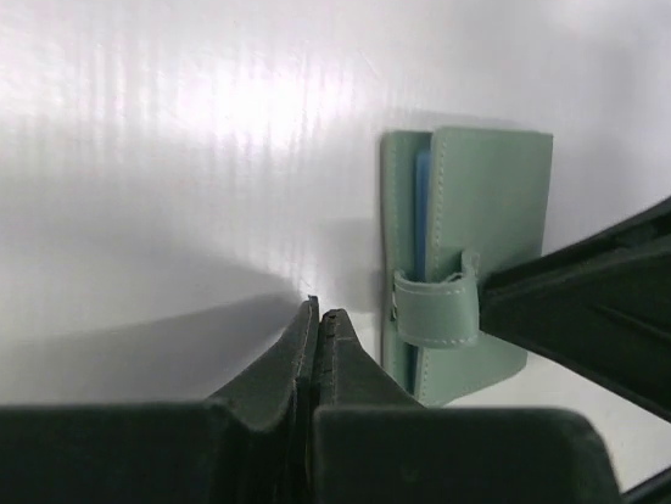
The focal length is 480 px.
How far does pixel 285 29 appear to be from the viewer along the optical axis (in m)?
0.139

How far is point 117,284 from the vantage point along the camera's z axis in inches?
4.94

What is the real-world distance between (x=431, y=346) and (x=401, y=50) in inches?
3.90

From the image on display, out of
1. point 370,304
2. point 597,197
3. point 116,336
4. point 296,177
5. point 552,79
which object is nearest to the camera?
point 116,336

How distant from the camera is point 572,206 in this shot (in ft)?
0.749

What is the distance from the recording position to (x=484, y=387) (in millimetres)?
196

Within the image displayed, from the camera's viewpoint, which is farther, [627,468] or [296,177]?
[627,468]

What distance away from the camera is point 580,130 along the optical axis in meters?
0.222

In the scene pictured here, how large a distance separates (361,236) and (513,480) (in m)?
0.136

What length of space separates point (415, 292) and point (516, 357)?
8.6cm

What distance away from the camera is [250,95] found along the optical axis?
0.448ft

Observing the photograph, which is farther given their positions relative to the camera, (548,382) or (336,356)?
(548,382)

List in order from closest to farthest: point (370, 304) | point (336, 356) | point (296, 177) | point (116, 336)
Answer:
point (336, 356) < point (116, 336) < point (296, 177) < point (370, 304)

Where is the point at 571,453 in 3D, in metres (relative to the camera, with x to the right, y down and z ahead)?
(0.016, 0.014, 0.031)

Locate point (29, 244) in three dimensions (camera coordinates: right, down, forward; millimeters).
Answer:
(-72, -2, 114)

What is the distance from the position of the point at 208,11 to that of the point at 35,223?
69mm

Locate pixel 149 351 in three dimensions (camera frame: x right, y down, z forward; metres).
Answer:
(-0.052, 0.028, 0.133)

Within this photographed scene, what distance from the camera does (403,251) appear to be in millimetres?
168

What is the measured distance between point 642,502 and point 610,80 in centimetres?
31.0

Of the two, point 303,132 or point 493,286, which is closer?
point 303,132

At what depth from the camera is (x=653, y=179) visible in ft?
0.875

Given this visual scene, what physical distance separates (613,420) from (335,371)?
278 millimetres

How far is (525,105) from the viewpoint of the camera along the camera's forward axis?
199 millimetres
